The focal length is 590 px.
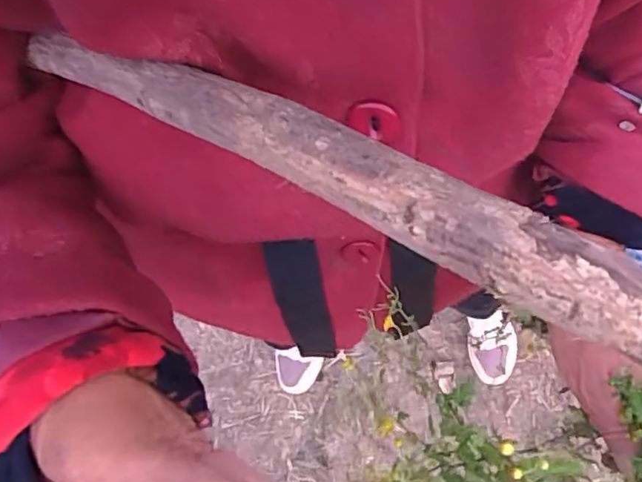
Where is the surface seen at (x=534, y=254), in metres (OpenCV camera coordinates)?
(0.055, 0.004, 0.145)

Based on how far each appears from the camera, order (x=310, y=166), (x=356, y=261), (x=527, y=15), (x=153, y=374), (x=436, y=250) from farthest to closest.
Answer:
1. (x=356, y=261)
2. (x=153, y=374)
3. (x=527, y=15)
4. (x=310, y=166)
5. (x=436, y=250)

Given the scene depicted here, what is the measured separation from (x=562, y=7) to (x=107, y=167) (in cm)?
22.9

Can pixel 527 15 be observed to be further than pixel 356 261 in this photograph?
No

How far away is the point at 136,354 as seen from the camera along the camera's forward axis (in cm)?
25.6

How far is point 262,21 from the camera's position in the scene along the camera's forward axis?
20.2 centimetres

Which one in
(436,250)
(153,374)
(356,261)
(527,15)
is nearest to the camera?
(436,250)

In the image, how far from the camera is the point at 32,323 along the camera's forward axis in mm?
251

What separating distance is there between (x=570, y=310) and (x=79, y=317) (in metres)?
0.195

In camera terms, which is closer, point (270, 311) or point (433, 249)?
point (433, 249)

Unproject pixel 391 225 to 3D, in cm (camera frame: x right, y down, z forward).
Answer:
(2.1, -0.5, 16.9)

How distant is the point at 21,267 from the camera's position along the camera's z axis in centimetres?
28.0

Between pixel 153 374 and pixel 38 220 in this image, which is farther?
pixel 38 220

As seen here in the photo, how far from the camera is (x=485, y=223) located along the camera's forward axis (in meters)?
0.154

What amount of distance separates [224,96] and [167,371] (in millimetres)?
125

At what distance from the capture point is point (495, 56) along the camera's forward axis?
0.743 ft

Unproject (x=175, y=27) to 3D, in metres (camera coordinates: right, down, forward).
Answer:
(-0.053, -0.079, 0.220)

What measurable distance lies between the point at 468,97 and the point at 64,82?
19.8cm

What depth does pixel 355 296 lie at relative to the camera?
416mm

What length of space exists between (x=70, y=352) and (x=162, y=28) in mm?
128

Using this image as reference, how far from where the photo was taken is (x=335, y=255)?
1.285ft

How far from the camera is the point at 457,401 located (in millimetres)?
344

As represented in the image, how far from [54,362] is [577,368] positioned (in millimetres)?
264
